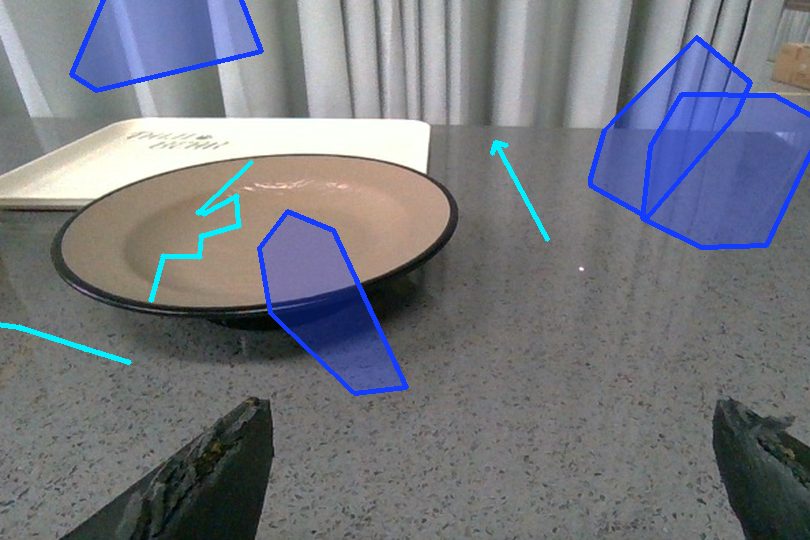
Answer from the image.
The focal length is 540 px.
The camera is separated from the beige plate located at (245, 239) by 35.5 cm.
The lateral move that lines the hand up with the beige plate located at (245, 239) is 13.4 cm to the left.
